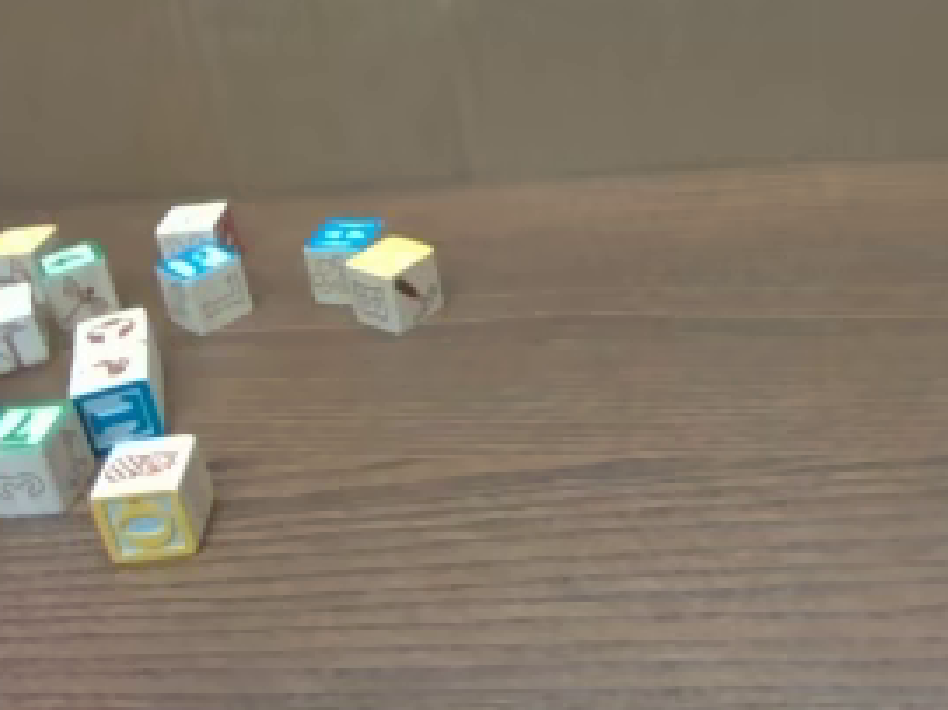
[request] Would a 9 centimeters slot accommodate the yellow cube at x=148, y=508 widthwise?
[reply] yes
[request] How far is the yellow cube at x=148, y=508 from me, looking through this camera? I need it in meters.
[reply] The yellow cube at x=148, y=508 appears at a camera distance of 0.379 meters.
